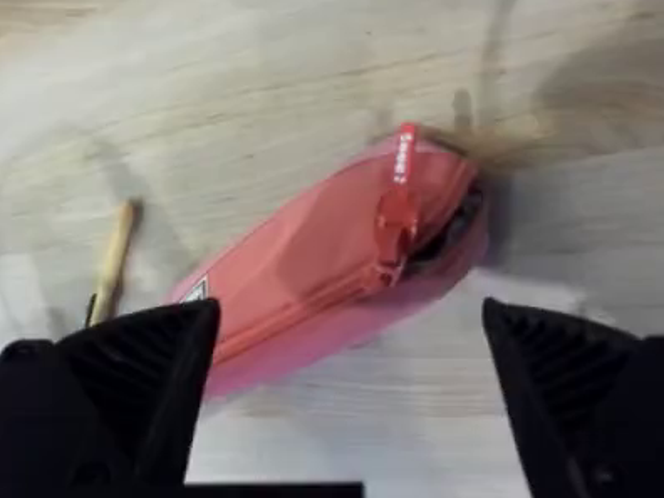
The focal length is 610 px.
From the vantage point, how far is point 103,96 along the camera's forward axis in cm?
38.9

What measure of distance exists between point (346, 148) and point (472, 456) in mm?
194

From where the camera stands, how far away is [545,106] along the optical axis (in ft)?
0.946

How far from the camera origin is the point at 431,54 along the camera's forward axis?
302 mm

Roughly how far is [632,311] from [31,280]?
410 mm

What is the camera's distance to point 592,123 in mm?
282

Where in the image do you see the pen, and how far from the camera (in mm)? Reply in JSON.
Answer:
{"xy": [113, 250], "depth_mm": 413}

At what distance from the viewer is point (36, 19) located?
39.3 centimetres

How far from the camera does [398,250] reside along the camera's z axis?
238 mm

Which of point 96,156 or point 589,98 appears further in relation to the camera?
point 96,156

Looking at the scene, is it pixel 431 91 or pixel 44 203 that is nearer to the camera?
pixel 431 91

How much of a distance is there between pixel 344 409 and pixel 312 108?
0.186 meters

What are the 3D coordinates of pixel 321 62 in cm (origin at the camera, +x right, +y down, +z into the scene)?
(-0.6, -9.9, 32.6)

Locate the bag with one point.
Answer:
[302,284]

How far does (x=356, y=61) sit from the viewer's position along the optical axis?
12.54 inches

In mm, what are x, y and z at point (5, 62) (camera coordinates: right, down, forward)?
(-217, -124, 414)

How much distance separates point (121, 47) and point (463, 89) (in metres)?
0.209

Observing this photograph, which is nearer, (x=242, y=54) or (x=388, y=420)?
(x=242, y=54)

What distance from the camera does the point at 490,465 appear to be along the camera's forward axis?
1.167ft
